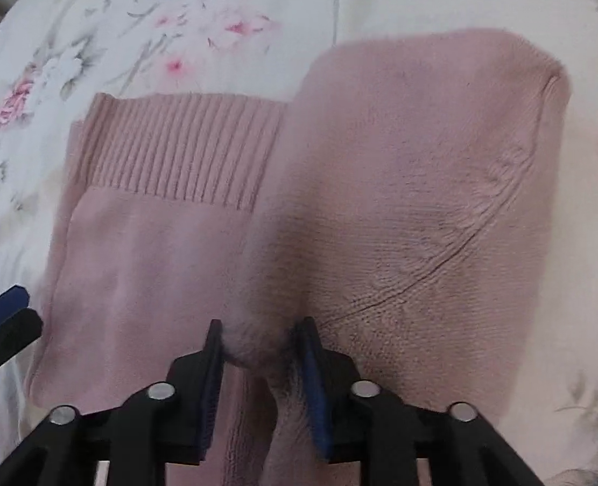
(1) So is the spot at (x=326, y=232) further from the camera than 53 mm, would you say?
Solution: Yes.
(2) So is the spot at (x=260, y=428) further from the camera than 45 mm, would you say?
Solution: Yes.
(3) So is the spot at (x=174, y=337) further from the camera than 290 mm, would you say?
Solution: No.
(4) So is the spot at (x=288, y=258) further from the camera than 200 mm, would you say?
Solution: No.
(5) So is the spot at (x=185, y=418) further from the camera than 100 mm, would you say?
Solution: No.
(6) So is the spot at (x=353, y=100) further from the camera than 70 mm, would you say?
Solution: Yes.
